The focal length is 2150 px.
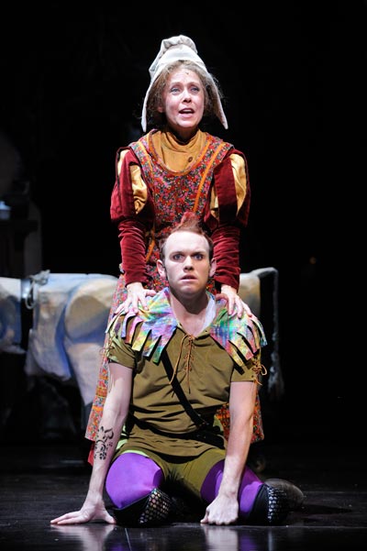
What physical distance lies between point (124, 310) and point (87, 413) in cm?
298

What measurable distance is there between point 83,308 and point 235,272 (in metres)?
2.98

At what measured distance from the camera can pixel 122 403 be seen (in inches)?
228

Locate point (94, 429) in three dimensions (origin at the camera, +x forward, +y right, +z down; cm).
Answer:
(622, -26, 45)

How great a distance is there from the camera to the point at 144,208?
620cm

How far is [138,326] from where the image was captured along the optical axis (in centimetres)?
586

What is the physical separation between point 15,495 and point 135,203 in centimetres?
123

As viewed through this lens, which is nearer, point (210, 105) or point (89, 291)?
point (210, 105)

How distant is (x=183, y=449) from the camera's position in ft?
19.3

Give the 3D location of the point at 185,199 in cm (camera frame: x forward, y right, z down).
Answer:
(623, 1, -22)

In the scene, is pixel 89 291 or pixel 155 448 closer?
pixel 155 448

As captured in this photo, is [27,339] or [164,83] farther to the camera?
[27,339]

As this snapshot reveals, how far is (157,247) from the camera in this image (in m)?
6.30

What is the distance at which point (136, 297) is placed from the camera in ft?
19.6

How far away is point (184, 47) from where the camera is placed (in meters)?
6.42

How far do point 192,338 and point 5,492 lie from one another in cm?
147

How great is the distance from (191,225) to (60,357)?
3516 millimetres

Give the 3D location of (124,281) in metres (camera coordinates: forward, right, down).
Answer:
(6.31, -0.17, 0.02)

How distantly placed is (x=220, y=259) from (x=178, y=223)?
0.20m

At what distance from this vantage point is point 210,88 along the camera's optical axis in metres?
6.42

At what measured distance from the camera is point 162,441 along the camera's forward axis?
5.92 meters
